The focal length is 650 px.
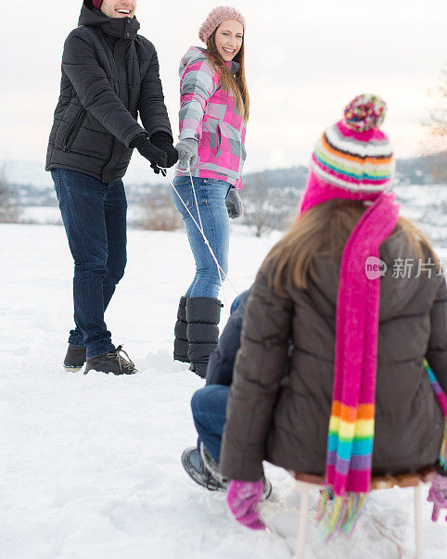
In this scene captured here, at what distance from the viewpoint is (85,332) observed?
3596 millimetres

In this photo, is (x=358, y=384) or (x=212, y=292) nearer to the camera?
(x=358, y=384)

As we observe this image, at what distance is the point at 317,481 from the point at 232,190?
7.80ft

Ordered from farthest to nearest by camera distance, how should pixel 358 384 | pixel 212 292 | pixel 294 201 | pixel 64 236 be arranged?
pixel 64 236 > pixel 212 292 > pixel 294 201 > pixel 358 384

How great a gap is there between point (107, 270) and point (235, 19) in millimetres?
1558

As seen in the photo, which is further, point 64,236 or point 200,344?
point 64,236

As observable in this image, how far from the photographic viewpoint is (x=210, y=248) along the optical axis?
11.9ft

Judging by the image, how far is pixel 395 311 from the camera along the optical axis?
1.73m

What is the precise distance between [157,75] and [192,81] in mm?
335

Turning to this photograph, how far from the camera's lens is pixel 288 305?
1.73m

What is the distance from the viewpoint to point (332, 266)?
1.69 m

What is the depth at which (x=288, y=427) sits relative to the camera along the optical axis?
178 cm

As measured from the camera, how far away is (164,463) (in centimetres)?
255

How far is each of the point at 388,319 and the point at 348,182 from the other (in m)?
0.39

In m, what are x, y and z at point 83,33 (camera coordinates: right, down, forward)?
(-0.73, -1.28, 3.36)

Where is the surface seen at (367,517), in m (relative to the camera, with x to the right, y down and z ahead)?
(0.48, 0.79, 2.15)

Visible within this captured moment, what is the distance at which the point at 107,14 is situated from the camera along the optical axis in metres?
3.44

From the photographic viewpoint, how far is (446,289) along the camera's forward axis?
1858 mm

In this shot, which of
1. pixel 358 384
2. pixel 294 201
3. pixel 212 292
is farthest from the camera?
pixel 212 292

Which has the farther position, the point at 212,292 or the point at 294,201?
the point at 212,292

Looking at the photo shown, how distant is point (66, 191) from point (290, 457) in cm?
216

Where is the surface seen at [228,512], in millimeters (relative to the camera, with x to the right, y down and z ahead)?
(17, 776, 2173)

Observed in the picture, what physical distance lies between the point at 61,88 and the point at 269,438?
2432 millimetres
